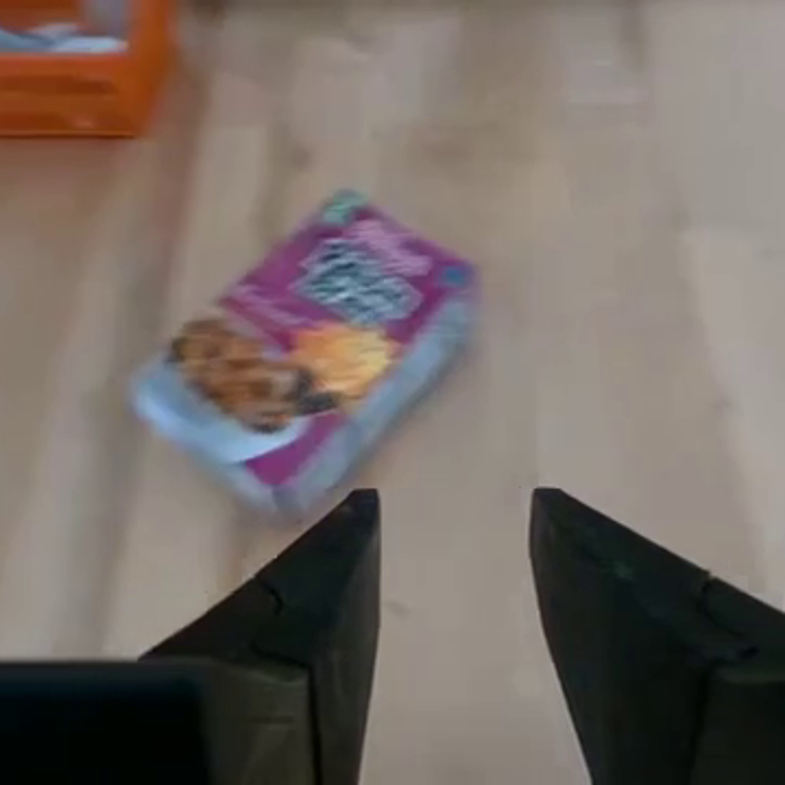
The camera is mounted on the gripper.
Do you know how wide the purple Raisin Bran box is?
0.079 meters
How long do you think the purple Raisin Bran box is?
0.119 meters
